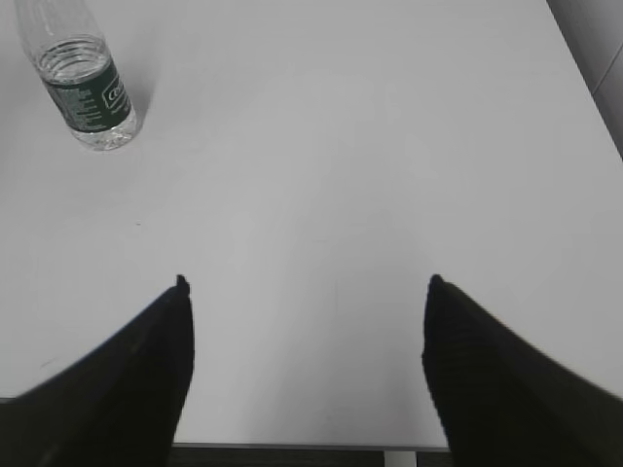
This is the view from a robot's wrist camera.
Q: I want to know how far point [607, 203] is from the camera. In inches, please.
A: 16.5 inches
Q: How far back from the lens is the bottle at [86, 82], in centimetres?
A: 38.4 centimetres
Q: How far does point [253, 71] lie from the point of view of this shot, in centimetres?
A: 51.8 centimetres
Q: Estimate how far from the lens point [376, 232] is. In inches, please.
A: 15.7 inches
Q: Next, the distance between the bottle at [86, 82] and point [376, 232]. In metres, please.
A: 0.263 metres
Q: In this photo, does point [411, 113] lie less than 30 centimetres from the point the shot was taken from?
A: No
